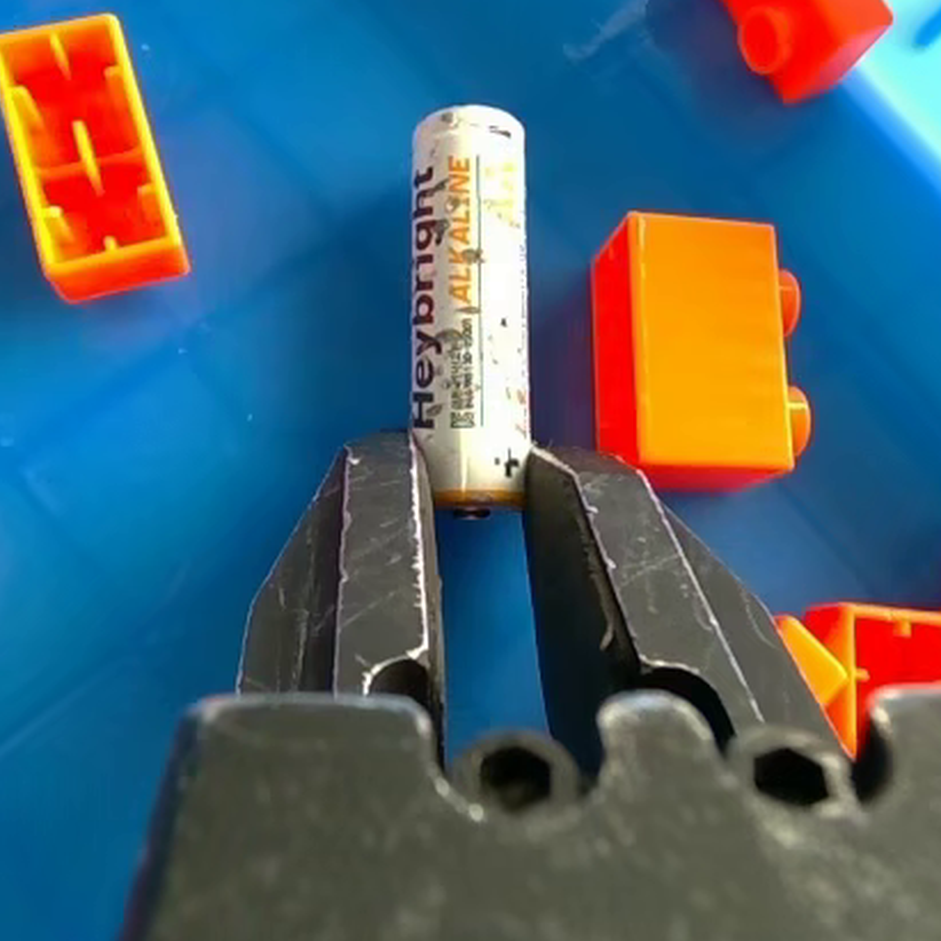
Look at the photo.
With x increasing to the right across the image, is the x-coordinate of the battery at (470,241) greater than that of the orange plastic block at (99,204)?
yes

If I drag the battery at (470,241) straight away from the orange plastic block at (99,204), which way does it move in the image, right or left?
right

